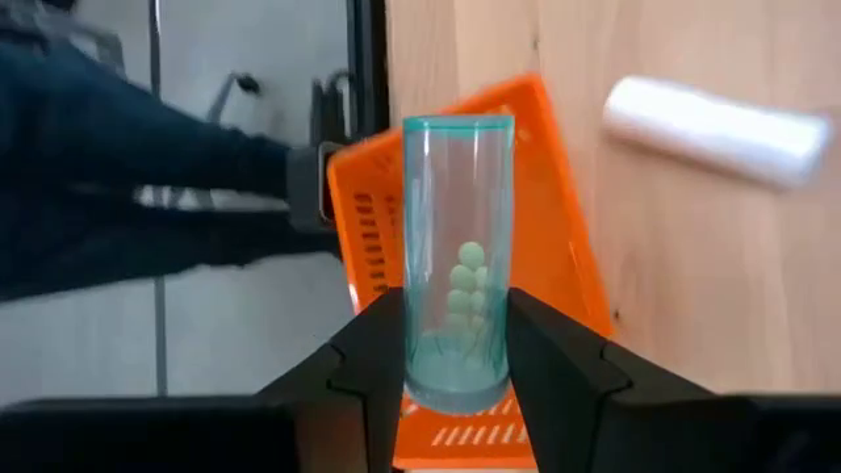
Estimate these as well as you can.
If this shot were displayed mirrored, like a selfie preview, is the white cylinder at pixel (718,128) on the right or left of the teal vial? left
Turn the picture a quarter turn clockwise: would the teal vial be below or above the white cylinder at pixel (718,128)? above
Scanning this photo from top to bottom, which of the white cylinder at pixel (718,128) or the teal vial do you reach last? the teal vial
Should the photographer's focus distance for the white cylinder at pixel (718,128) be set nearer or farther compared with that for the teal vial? farther
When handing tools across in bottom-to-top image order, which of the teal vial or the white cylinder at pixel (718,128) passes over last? the white cylinder
